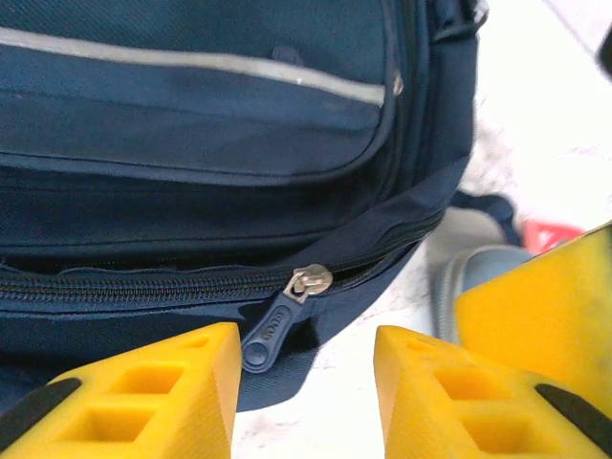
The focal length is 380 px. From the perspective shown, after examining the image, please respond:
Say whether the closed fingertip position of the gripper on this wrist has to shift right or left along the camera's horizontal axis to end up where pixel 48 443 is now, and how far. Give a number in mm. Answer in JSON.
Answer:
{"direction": "left", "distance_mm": 35}

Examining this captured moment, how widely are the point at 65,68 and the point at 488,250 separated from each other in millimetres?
233

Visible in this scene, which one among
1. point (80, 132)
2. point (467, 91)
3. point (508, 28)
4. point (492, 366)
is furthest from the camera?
point (508, 28)

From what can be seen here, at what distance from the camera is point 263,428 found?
7.22 inches

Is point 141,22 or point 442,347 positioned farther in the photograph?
point 141,22

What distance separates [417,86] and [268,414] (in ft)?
0.633

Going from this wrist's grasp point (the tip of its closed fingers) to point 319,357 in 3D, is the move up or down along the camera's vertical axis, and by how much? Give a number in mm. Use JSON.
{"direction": "down", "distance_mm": 41}

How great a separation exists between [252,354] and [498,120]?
289mm

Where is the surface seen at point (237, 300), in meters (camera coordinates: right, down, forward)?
(-0.023, 0.025, 0.130)

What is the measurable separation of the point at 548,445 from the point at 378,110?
15.9cm

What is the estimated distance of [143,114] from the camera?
150 millimetres

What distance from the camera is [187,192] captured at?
0.516 feet

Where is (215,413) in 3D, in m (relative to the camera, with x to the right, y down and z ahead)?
(-0.018, 0.036, 0.073)

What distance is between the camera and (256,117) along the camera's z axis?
165 millimetres

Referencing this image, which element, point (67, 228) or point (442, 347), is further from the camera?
point (67, 228)

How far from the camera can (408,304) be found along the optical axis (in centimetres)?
23.0

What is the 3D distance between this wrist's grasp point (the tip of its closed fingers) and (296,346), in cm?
4.6

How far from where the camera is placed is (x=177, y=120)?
15.2 centimetres

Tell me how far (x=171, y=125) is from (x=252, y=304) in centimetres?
7.9

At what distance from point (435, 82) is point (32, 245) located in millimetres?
207

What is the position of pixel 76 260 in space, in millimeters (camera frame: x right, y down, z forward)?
(-85, 12, 138)

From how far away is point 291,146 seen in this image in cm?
16.4

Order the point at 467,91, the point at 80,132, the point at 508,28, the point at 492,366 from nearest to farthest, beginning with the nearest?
the point at 492,366
the point at 80,132
the point at 467,91
the point at 508,28

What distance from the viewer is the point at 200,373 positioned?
67mm

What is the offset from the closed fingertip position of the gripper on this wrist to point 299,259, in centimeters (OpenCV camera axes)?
(-0.3, -1.8, 4.4)

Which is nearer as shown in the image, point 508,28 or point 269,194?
point 269,194

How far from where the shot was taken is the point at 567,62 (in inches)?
14.70
